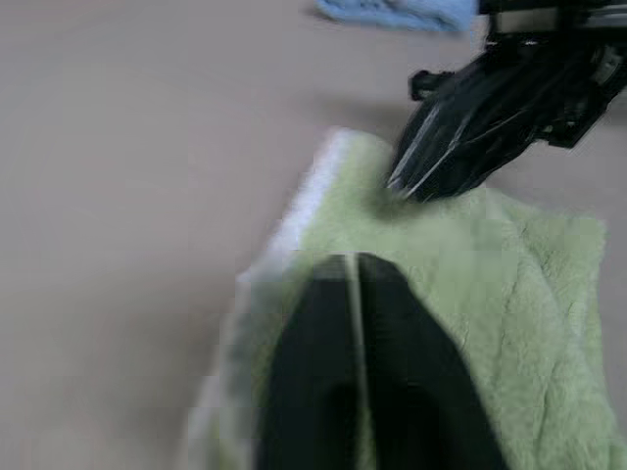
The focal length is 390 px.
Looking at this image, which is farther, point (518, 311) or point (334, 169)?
point (334, 169)

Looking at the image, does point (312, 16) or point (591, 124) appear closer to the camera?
point (591, 124)

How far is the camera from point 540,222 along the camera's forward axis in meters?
0.146

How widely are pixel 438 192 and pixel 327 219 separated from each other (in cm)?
3.9

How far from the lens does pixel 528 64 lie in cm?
13.8

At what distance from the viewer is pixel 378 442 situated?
65 millimetres

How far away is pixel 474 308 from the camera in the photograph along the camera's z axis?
113 millimetres

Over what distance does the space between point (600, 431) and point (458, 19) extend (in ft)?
1.256

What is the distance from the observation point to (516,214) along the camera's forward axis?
0.145 m

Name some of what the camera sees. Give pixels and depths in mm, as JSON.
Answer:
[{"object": "green cloth", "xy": [519, 295], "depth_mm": 110}]

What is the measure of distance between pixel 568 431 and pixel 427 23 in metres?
0.385

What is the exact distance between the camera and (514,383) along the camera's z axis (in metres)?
0.094

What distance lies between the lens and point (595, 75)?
0.460 ft

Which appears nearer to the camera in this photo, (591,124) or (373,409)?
(373,409)

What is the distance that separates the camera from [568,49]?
5.42 inches

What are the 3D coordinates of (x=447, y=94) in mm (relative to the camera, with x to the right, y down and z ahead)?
(46, -49, 133)

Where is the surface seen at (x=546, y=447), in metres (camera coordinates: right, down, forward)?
(0.050, 0.046, 0.082)

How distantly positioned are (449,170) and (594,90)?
0.069m
